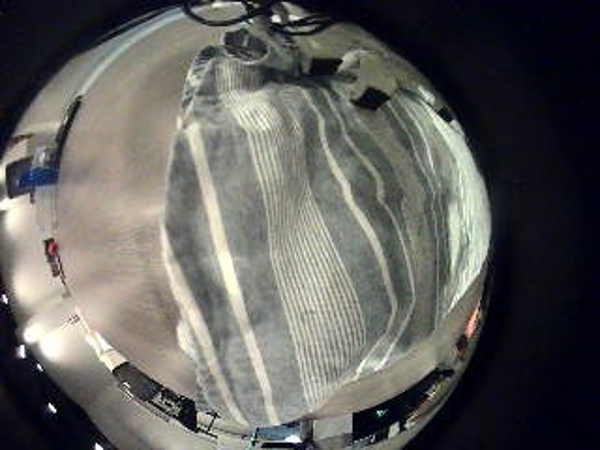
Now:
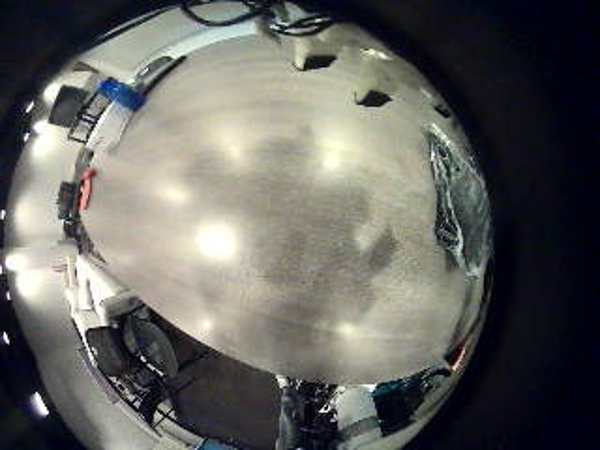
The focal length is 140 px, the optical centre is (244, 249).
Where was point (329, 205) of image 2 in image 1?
[149, 300]
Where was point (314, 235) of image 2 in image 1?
[156, 330]
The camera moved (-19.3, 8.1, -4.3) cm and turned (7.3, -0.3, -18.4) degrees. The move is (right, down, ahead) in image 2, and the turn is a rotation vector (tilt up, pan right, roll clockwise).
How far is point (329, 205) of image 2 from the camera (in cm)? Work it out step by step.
Match in image 1: (149, 300)
Lens distortion: too large to triangulate
Depth by eye ≈ 14.3 cm
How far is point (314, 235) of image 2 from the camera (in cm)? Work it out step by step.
Match in image 1: (156, 330)
Lens distortion: too large to triangulate
Depth by eye ≈ 15.0 cm
